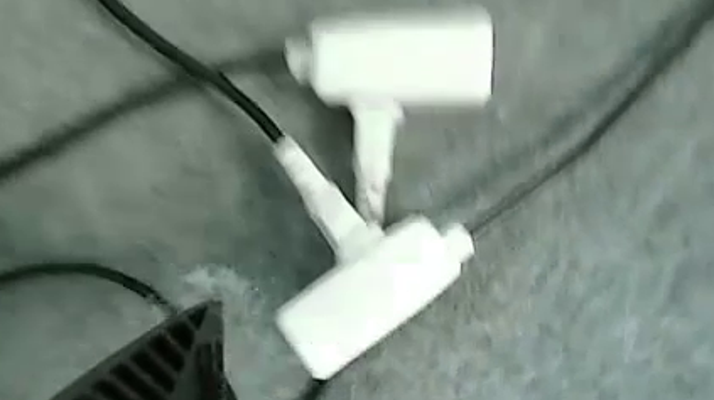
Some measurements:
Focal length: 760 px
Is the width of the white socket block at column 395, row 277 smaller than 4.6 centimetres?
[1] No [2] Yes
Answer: [2]
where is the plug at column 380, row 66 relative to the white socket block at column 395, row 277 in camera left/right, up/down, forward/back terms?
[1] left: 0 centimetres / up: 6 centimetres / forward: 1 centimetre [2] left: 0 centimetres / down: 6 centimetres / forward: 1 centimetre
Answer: [1]
